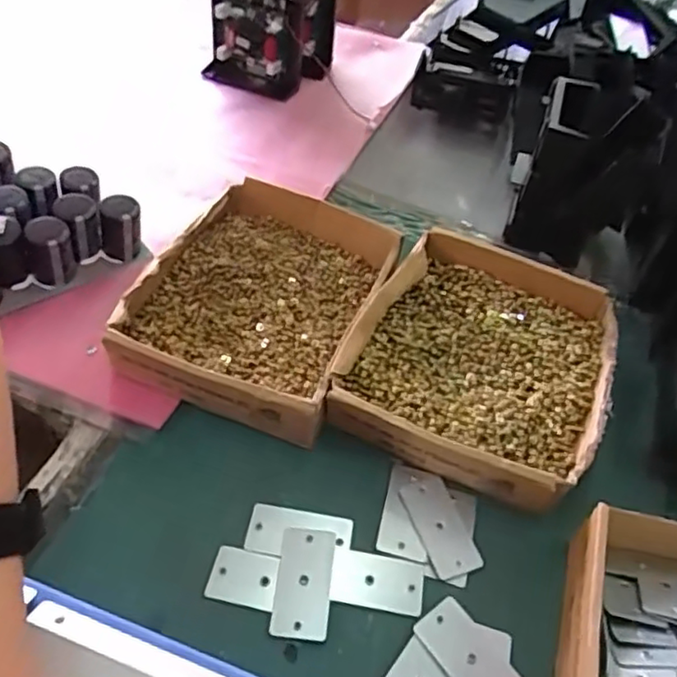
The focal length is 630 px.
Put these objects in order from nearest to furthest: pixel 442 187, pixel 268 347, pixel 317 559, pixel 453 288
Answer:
pixel 317 559 → pixel 268 347 → pixel 453 288 → pixel 442 187

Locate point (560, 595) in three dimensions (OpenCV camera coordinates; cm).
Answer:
(14.5, 16.8, 41.4)

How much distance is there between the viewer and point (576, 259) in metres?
0.66

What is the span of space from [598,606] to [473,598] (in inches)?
3.09

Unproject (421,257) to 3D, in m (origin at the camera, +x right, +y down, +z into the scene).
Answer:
(0.075, -0.074, 0.578)

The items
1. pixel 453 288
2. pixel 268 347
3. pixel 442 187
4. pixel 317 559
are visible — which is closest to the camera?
pixel 317 559

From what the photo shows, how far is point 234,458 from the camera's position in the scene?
1.538ft

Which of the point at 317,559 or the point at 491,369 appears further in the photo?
the point at 491,369

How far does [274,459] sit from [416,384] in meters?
0.13

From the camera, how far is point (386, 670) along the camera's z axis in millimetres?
380

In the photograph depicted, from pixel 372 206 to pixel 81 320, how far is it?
330 mm

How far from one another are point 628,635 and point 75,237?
50.2cm

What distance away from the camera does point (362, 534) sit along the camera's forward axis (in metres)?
0.44

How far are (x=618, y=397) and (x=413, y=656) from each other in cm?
30.6

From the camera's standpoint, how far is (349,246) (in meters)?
0.61

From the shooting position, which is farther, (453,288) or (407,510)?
(453,288)

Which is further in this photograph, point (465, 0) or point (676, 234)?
point (465, 0)

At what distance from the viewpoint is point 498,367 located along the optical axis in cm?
52.8

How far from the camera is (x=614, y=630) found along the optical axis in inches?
14.37

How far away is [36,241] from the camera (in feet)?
1.70

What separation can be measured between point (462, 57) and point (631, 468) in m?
0.63

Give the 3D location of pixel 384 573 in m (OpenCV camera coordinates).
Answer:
(0.031, 0.154, 0.417)

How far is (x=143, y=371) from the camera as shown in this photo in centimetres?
47.7
